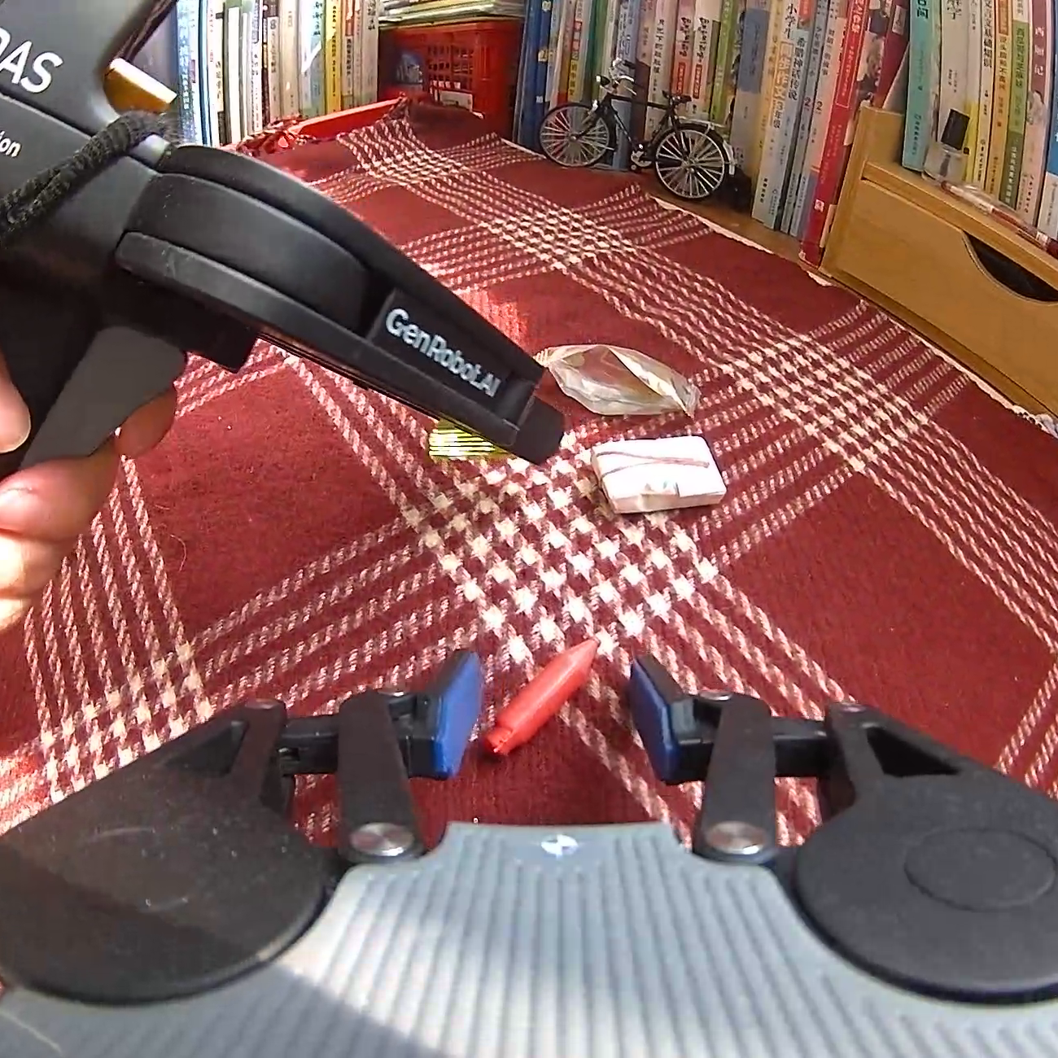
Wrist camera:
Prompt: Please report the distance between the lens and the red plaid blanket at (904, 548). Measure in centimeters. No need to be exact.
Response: 21cm

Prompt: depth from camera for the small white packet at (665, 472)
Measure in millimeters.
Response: 210mm

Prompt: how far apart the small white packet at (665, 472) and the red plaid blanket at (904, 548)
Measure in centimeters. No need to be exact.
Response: 10cm

